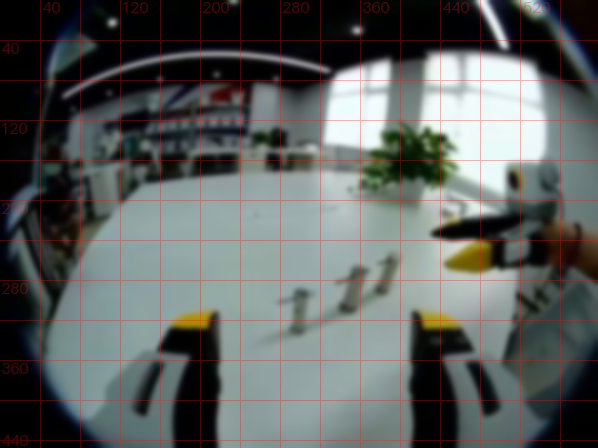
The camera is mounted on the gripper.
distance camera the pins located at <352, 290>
22.7 cm
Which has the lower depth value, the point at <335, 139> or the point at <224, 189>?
the point at <224, 189>
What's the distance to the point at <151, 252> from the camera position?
28.8 cm
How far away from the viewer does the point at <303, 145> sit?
383.1 cm
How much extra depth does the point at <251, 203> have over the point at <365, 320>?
35.1 cm
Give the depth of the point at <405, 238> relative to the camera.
47.1 cm
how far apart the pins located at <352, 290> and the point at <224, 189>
65.2 cm
